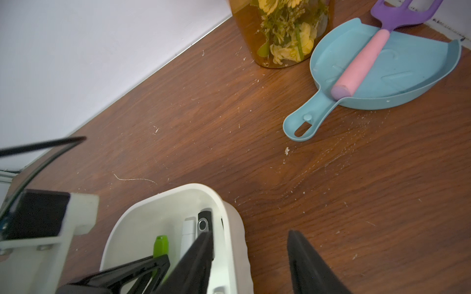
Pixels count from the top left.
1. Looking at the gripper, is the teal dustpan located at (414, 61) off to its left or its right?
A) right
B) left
A
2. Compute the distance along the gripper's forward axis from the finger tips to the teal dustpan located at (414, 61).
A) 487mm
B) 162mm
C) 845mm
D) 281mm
B
